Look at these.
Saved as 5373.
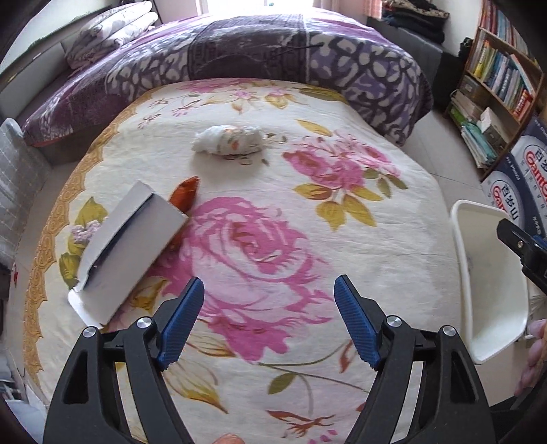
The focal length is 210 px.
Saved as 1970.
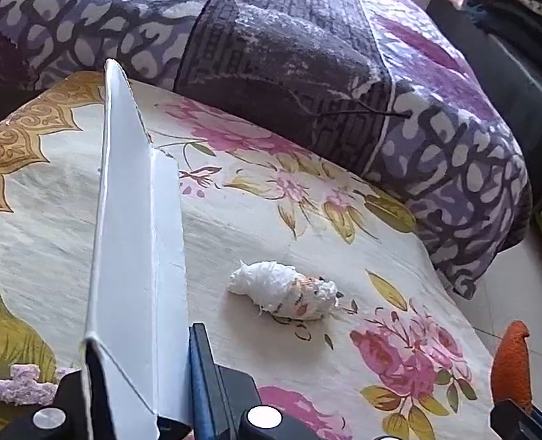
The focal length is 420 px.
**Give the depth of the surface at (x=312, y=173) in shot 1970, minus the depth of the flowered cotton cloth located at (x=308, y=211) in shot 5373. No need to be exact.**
26 cm.

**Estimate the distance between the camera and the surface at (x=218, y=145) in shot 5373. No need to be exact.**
22 cm.

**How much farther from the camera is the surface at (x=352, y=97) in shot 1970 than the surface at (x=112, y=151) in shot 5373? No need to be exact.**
23 cm.

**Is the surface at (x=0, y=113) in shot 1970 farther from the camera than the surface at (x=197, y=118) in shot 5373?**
Yes.

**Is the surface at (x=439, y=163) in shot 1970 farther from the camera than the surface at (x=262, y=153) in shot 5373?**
Yes.

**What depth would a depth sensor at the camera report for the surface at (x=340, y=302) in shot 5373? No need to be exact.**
11 cm.

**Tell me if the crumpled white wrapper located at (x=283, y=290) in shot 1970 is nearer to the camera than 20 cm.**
No.

